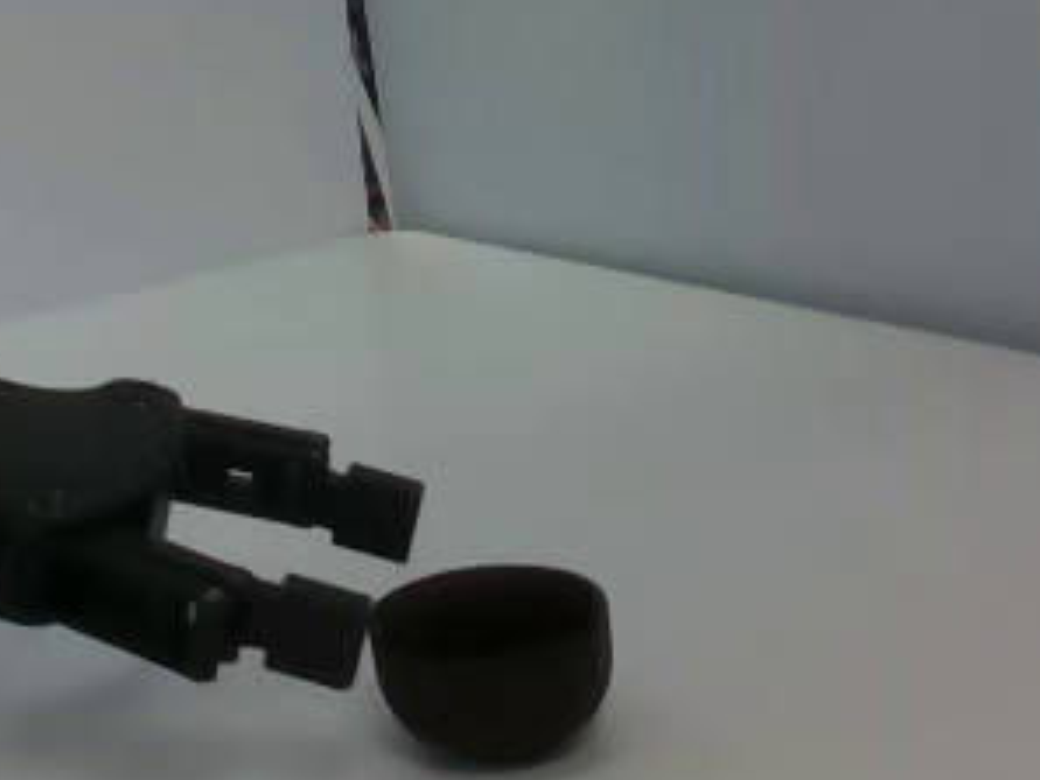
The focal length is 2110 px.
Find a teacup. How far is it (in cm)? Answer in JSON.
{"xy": [495, 666], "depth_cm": 42.5}
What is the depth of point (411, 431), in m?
0.675
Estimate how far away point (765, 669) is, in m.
0.471
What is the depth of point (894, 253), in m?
0.722
